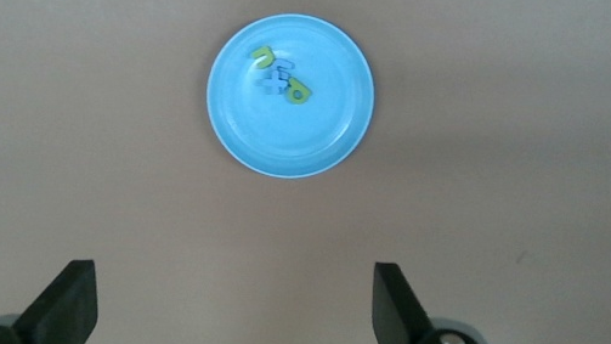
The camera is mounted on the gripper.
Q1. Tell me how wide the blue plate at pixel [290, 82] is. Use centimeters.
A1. 20.0 cm

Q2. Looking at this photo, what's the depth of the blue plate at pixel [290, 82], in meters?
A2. 0.577 m

